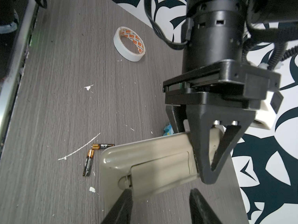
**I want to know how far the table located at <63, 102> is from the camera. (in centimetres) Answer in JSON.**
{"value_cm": 25.0}

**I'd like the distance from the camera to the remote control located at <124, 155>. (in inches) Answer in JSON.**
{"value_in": 4.2}

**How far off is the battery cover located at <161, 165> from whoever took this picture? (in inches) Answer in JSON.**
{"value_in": 4.6}

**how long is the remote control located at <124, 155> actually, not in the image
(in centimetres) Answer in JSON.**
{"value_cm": 8.5}

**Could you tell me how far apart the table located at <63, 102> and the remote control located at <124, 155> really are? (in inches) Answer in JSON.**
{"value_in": 8.6}

